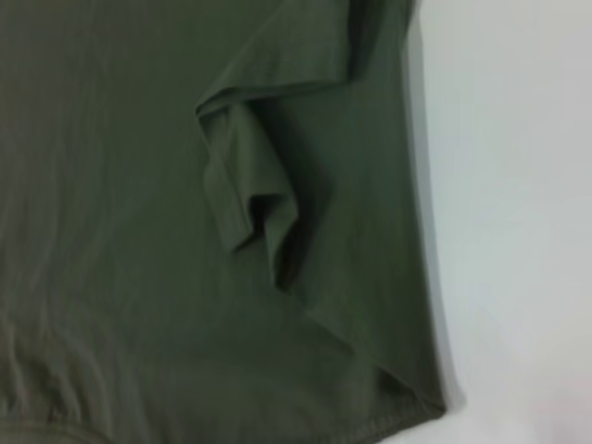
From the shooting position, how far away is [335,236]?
0.275 metres

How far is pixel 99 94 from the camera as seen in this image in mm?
384

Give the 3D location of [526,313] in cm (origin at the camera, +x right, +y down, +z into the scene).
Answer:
(9.1, 3.6, 22.8)

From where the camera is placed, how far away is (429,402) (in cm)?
23.8

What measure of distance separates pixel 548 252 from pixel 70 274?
0.923 ft

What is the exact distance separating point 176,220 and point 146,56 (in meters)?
0.119

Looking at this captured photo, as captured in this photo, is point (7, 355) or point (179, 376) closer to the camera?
point (179, 376)

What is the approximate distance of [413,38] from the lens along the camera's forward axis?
0.920 ft

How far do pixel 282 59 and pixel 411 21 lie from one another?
6.9 cm

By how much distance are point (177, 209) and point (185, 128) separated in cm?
5.1

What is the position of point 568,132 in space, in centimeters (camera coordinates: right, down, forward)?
(11.1, -3.8, 23.5)

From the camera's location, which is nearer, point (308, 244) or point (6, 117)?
point (308, 244)

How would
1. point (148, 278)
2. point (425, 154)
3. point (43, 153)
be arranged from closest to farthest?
point (425, 154) → point (148, 278) → point (43, 153)

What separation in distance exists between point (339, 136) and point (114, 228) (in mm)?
158

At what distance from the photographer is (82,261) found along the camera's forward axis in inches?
14.09

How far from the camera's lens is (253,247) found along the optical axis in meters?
0.298

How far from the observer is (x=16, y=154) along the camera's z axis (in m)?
0.416

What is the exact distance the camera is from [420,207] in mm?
259

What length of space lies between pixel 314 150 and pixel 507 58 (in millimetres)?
100

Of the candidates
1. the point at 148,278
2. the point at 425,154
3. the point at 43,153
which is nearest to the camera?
the point at 425,154

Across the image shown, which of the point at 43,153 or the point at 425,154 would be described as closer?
the point at 425,154

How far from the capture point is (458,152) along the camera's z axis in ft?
0.841

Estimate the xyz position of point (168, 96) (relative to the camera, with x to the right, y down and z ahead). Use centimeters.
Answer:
(-8.3, -7.9, 35.2)
